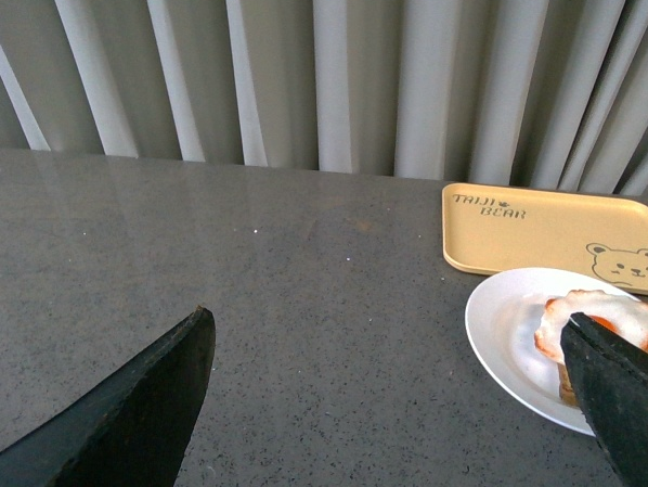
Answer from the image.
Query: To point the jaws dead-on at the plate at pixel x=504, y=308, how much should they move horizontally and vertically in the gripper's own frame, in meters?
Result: 0.151 right; 0.214 down
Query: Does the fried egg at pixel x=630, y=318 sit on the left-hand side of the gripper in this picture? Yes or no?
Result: no
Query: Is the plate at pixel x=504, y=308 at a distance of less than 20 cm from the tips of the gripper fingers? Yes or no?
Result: no
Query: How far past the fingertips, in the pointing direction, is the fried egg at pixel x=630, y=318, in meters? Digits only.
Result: 0.206
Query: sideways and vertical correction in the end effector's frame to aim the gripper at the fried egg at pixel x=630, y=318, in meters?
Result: 0.237 right; 0.180 down
